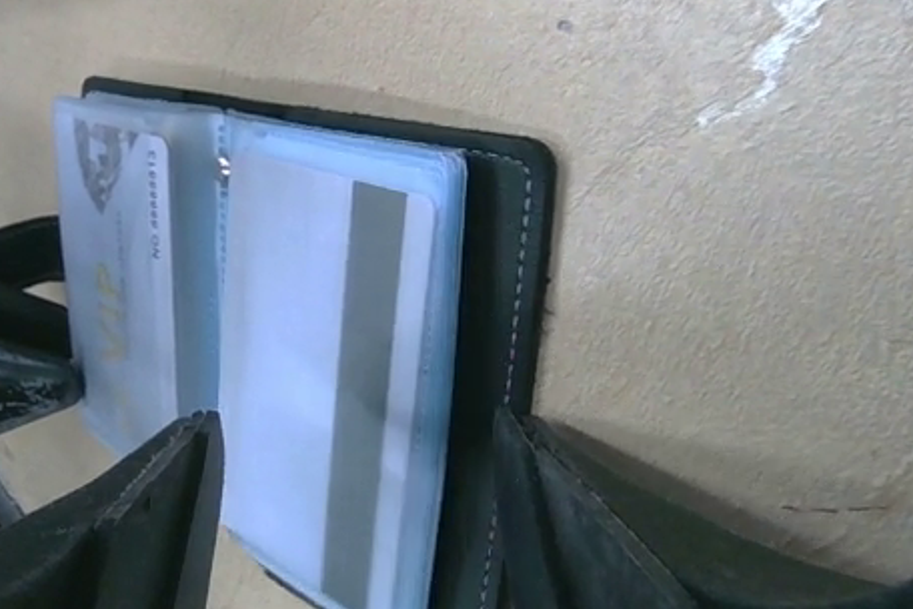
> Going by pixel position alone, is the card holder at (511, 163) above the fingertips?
yes
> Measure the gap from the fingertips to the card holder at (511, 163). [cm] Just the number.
4.7
